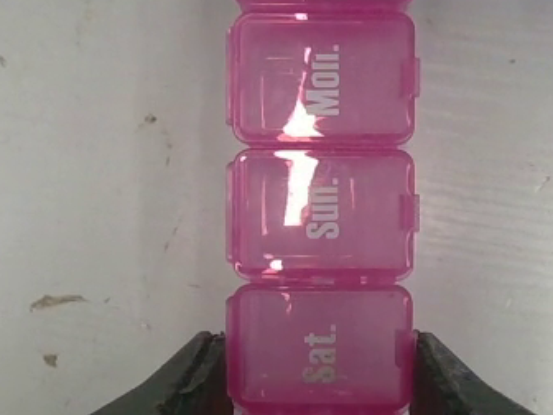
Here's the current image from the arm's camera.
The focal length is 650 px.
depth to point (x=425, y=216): 169 mm
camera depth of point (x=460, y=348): 163 mm
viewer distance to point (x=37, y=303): 183 mm
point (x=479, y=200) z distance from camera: 167 mm
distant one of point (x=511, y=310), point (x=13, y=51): point (x=13, y=51)
